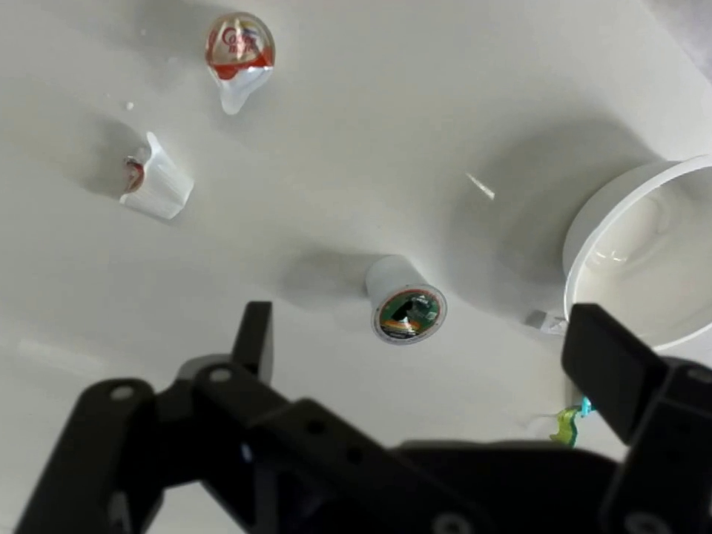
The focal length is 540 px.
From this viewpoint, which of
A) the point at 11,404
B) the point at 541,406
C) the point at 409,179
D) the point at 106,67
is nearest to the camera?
the point at 106,67

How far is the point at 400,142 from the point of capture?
33.2cm

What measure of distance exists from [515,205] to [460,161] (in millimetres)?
55

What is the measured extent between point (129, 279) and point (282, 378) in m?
0.140

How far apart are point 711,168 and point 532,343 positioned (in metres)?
0.173

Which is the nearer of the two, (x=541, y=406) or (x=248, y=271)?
(x=248, y=271)

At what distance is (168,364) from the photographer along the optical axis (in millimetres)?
384

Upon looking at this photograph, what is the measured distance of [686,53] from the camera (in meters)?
0.346

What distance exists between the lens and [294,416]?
0.304 ft

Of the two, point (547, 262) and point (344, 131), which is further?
point (547, 262)

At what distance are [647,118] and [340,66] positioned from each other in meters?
0.204

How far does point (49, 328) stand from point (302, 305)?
170 mm

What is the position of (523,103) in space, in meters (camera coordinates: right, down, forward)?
(0.100, -0.099, 0.337)

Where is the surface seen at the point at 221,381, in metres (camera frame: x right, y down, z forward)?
(-0.028, 0.024, 0.110)

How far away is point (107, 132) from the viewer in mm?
289

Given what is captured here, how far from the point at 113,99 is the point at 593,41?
0.273 meters

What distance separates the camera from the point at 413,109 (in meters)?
0.323

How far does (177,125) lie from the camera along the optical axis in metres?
0.296

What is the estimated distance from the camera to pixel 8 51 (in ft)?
0.848

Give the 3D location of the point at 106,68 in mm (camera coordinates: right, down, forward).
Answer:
(-129, -103, 273)

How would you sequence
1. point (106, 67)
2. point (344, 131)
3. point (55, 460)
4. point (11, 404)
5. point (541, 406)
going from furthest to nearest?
point (541, 406) > point (11, 404) > point (344, 131) > point (106, 67) > point (55, 460)

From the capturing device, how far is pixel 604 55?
13.13 inches

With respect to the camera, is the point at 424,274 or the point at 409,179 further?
the point at 424,274
